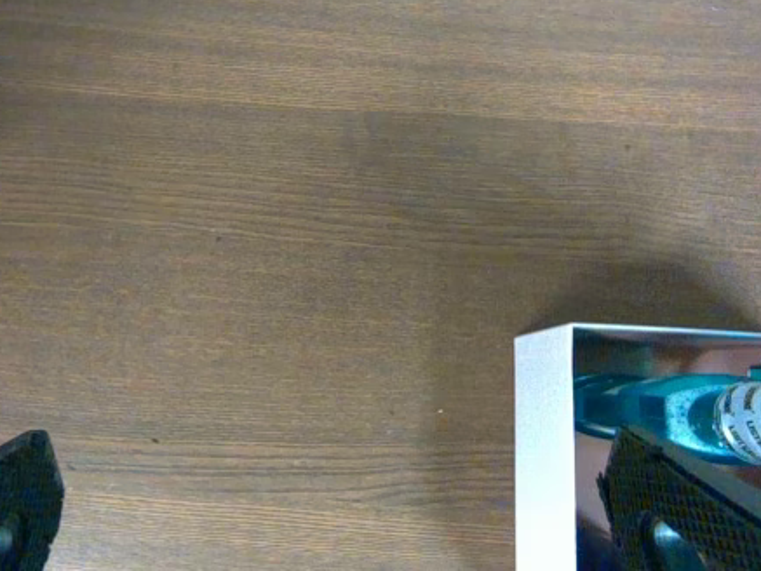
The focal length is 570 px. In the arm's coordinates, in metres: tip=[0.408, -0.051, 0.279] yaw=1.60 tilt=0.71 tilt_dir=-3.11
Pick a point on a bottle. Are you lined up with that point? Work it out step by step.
Bottle: pixel (744, 422)
Where the gripper would land if it went straight down: (337, 419)
Gap right in the picture ≈ 0.163 m
Gap up in the picture ≈ 0.003 m
Picture right, in the arm's axes = (cos(yaw), sin(yaw)) = (cos(1.60), sin(1.60)) = (-0.029, 1.000)
Picture up, in the arm's axes = (-sin(yaw), cos(yaw)) = (-1.000, -0.029)
Move = gap right * picture right + gap up * picture up = 0.163 * (-0.029, 1.000) + 0.003 * (-1.000, -0.029) = (-0.008, 0.163) m
Goal = tip + move = (0.408, -0.051) + (-0.008, 0.163) = (0.400, 0.112) m
Distance to move = sqrt((-0.008)^2 + 0.163^2) = 0.163 m
Lined up (within 0.02 m)? 0.163 >= 0.02, so no
